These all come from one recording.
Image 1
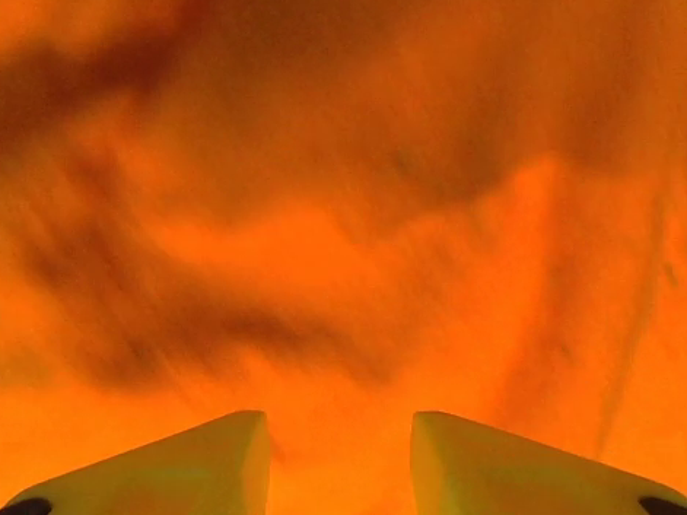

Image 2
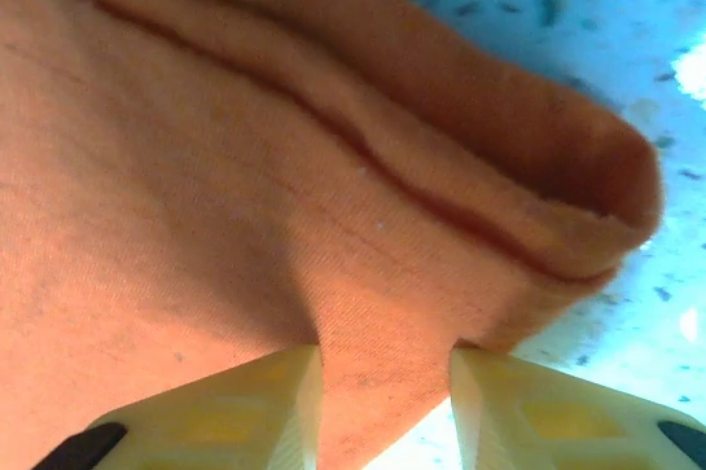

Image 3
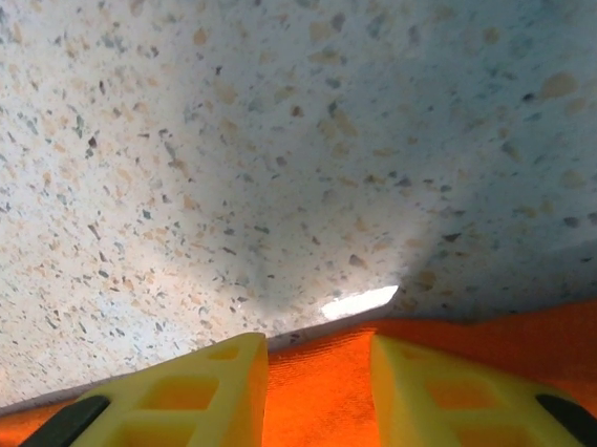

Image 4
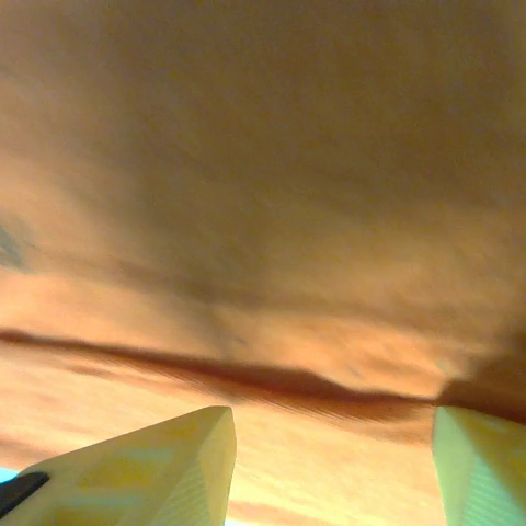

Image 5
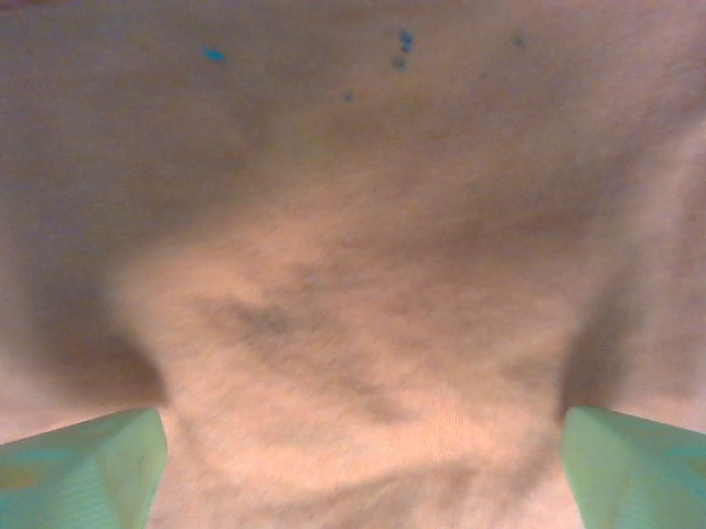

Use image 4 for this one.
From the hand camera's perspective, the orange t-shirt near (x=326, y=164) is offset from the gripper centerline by 2.3 inches up.
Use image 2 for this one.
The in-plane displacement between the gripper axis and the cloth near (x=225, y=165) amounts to 0.9 inches left and 1.7 inches up.
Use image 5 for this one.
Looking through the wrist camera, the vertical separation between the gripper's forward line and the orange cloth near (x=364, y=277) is 1.2 inches up.
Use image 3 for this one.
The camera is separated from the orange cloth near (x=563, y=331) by 2.8 inches.
